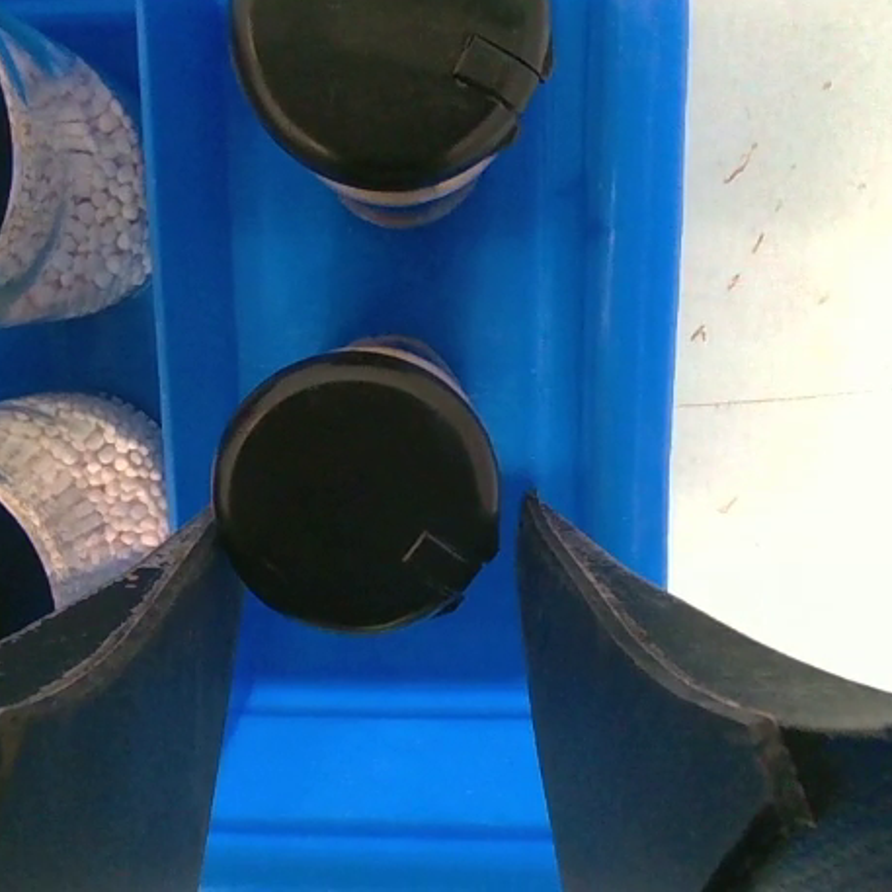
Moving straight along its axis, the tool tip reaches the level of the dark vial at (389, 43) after 0.021 m.
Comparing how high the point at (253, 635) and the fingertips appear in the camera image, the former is lower.
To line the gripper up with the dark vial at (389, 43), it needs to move 0.002 m to the right.
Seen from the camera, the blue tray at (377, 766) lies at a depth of 0.196 m.
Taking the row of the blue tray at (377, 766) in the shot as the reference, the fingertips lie above it.
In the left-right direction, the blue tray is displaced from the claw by 0.001 m to the left.
